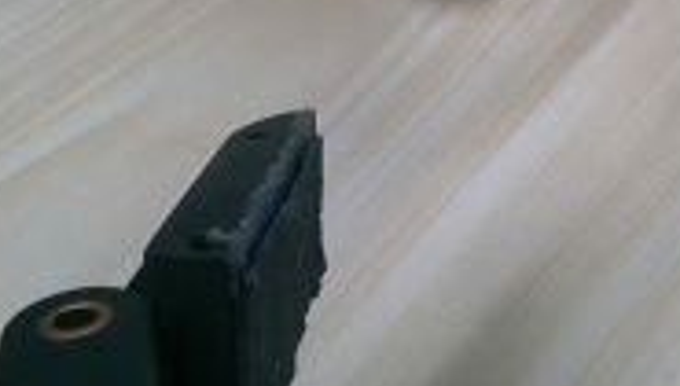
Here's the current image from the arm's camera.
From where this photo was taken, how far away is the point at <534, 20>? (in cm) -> 19.9 centimetres
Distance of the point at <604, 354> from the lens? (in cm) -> 15.9 centimetres
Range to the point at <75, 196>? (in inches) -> 7.0 inches
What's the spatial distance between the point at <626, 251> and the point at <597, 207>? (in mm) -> 12 millimetres
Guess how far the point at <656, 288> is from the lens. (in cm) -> 16.5 centimetres
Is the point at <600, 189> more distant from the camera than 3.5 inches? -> Yes
